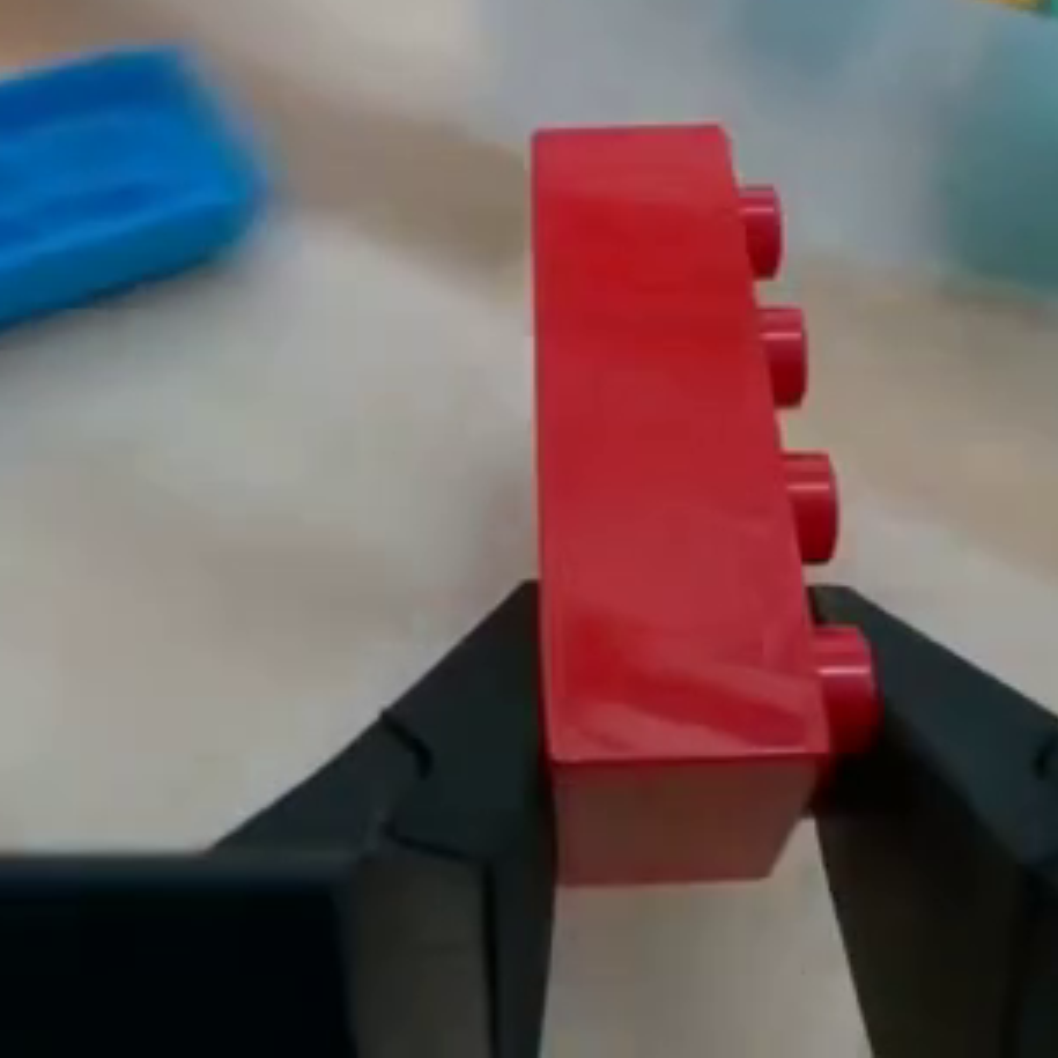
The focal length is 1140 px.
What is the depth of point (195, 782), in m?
0.119
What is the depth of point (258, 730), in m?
0.123
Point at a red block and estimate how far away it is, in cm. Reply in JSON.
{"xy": [685, 508], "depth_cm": 8.5}
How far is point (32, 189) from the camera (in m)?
0.143
